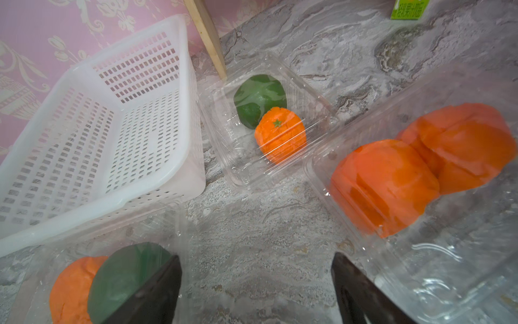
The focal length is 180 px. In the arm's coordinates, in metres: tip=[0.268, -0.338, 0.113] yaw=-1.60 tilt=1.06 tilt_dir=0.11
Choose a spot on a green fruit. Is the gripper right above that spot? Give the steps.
Green fruit: pixel (259, 98)
Spot straight below the gripper: (283, 272)
Gap right in the image ≈ -0.008 m
Gap up in the image ≈ 0.178 m
Image right, in the arm's axes = (cos(yaw), sin(yaw)) = (cos(-1.60), sin(-1.60)) = (-0.029, -1.000)
Image up, in the arm's axes = (-sin(yaw), cos(yaw)) = (1.000, -0.029)
Move = gap right * image right + gap up * image up = -0.008 * (-0.029, -1.000) + 0.178 * (1.000, -0.029) = (0.178, 0.003) m
Target = tip + move = (0.268, -0.338) + (0.178, 0.003) = (0.446, -0.335) m
Distance to move = sqrt(0.178^2 + 0.003^2) = 0.178 m
Lined up (within 0.02 m)? 0.178 >= 0.02, so no
